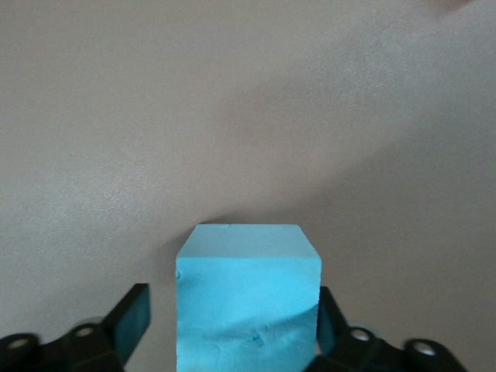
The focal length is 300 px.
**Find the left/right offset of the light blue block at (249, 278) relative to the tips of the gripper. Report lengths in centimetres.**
right 1.0 centimeters

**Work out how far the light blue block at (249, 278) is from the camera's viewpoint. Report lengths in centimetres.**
approximately 12.4 centimeters

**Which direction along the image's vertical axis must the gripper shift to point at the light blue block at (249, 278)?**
up

